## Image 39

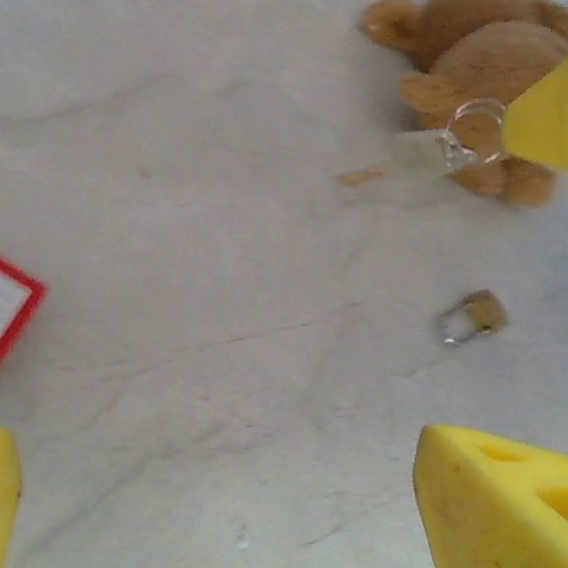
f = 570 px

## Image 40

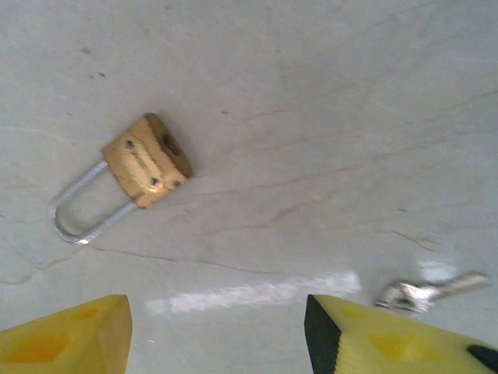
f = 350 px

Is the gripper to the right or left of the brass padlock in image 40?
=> right
